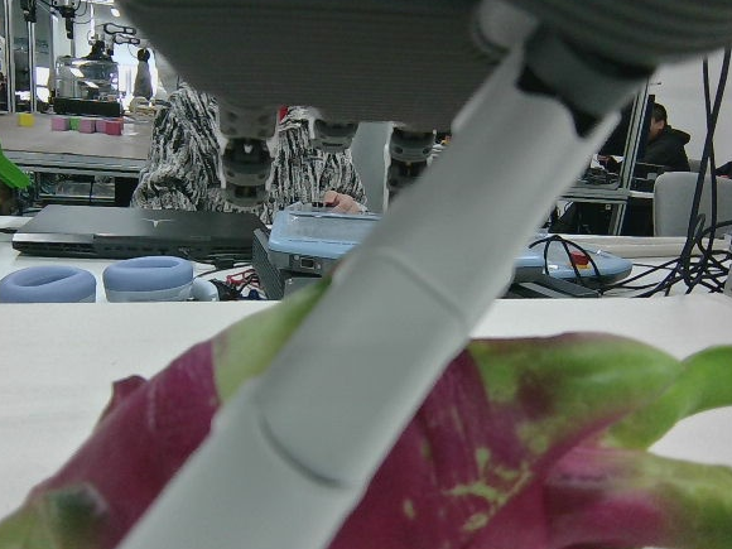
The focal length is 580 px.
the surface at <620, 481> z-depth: 141 millimetres
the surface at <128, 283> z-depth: 604 millimetres
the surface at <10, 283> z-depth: 553 millimetres
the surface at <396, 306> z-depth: 71 millimetres
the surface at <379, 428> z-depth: 71 millimetres
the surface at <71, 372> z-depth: 319 millimetres
